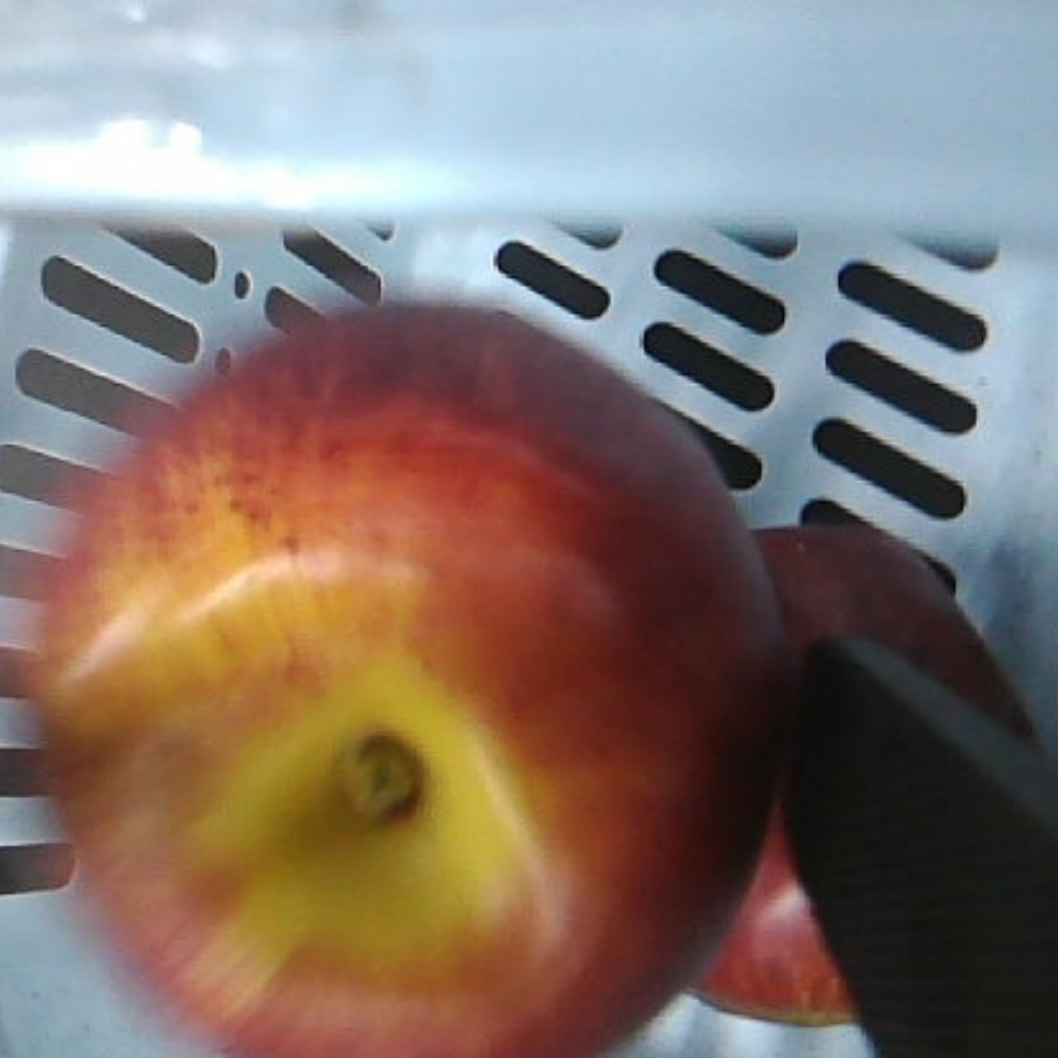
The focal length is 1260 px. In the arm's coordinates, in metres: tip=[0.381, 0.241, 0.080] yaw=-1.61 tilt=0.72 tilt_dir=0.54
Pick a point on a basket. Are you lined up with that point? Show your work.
Basket: pixel (964, 392)
Spot straight below the gripper: (384, 722)
Offset right in the picture ≈ 0.054 m
Offset up in the picture ≈ 0.067 m
Picture right, in the arm's axes = (cos(yaw), sin(yaw)) = (cos(-1.61), sin(-1.61)) = (-0.039, -0.999)
Picture up, in the arm's axes = (-sin(yaw), cos(yaw)) = (0.999, -0.039)
Move = offset right · picture right + offset up · picture up = 0.054 · (-0.039, -0.999) + 0.067 · (0.999, -0.039) = (0.065, -0.057) m
New position = tip + move = (0.381, 0.241) + (0.065, -0.057) = (0.446, 0.184) m
Length of the move = √(0.065² + (-0.057)²) = 0.086 m
Lined up (within 0.02 m)? 0.086 ≥ 0.02, so no
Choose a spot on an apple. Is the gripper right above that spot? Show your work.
Apple: pixel (412, 678)
Spot straight below the gripper: (384, 722)
Offset right in the picture ≈ 0.012 m
Offset up in the picture ≈ 0.003 m
Picture right, in the arm's axes = (cos(yaw), sin(yaw)) = (cos(-1.61), sin(-1.61)) = (-0.039, -0.999)
Picture up, in the arm's axes = (-sin(yaw), cos(yaw)) = (0.999, -0.039)
Move = offset right · picture right + offset up · picture up = 0.012 · (-0.039, -0.999) + 0.003 · (0.999, -0.039) = (0.003, -0.012) m
New position = tip + move = (0.381, 0.241) + (0.003, -0.012) = (0.384, 0.229) m
Length of the move = √(0.003² + (-0.012)²) = 0.012 m
Lined up (within 0.02 m)? 0.012 < 0.02, so yes
